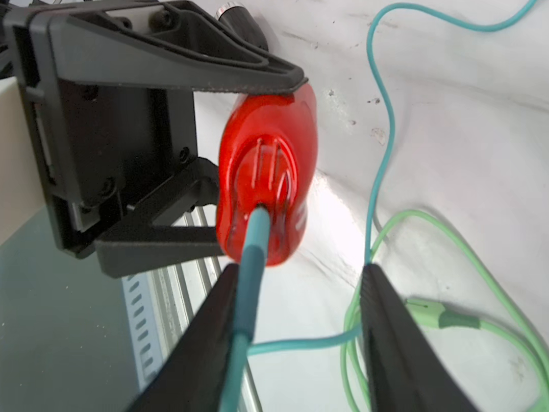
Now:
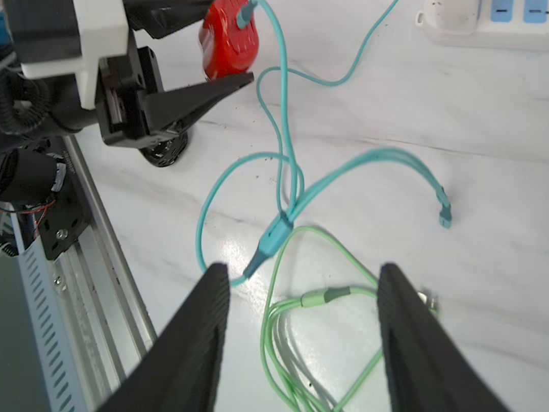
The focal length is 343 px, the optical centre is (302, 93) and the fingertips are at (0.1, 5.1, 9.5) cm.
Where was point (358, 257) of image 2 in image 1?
[498, 277]
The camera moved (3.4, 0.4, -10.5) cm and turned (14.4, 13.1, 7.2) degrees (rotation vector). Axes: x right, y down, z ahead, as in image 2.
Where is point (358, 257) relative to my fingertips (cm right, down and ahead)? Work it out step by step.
Match in image 1: (498, 277)
Lens distortion: small
With the camera's turn undone = (498, 277) rotated by (-14.4, -13.1, -7.2) degrees = (455, 352)
Shift in x = 455 - 358 = 97 px
Pixels from centre = 455 - 302 = 153 px
Depth = (focal length * move right - pixels from centre * move ahead) / shift = (343 * 3.4 - 153 * (-10.5)) / 97 = (1166.2 - (-1606.5)) / 97 = 2772.7 / 97 = 28.6 cm
Right of the camera: about 4.7 cm
Down from the camera: about 12.8 cm
From the fingertips = (right, down, depth) - fingertips = (4.7, 12.8, 28.6) - (0.1, 5.1, 9.5) = (4.6, 7.7, 19.1) cm
Would the fingertips close on that exact spot? no
